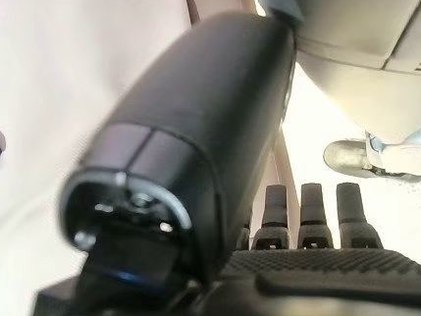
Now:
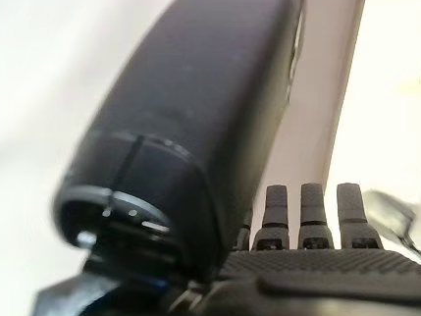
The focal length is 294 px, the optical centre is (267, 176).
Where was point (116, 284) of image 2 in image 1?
on the gripper
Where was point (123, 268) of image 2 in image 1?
on the gripper
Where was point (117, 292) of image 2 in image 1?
on the gripper
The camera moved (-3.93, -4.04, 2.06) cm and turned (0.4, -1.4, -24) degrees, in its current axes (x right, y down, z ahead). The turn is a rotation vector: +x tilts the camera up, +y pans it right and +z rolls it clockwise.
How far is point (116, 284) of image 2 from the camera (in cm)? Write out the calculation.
Same point in image 1: it moves with the camera, so can't triangulate
Estimated depth ~ 5.1 cm
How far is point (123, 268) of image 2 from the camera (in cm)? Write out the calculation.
Same point in image 1: it moves with the camera, so can't triangulate
Estimated depth ~ 5.2 cm
